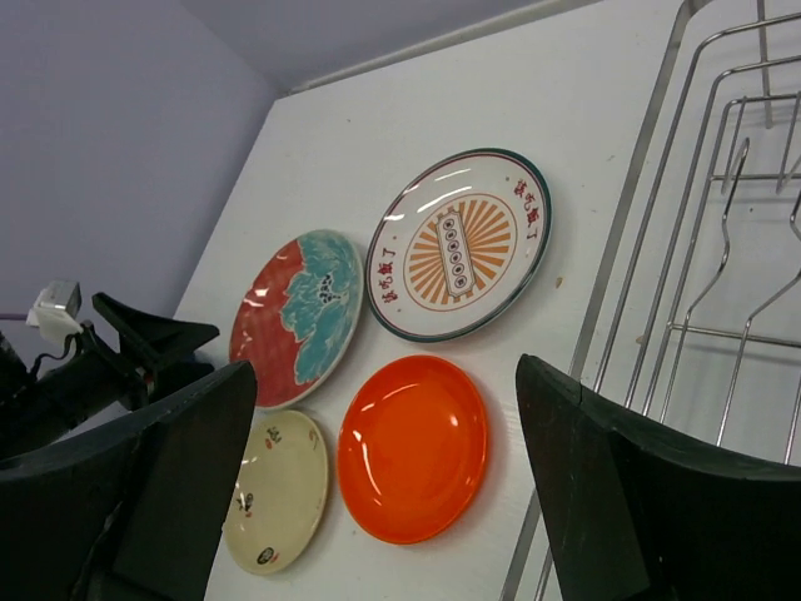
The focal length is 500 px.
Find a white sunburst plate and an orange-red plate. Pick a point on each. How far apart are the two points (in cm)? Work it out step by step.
White sunburst plate: at (457, 247), depth: about 47.1 cm
Orange-red plate: at (416, 431), depth: about 41.5 cm
Gap in the image plane: about 16.6 cm
Depth gap = 47.1 - 41.5 = 5.6 cm
Total distance = sqrt(gap in the image plane^2 + depth gap^2) = sqrt(16.6^2 + 5.6^2) = 17.5 cm
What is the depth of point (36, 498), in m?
0.061
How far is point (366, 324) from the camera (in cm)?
51.1
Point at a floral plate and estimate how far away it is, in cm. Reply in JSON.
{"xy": [295, 319], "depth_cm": 57.3}
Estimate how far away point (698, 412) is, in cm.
29.9
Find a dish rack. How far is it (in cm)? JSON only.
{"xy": [693, 343], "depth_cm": 31.7}
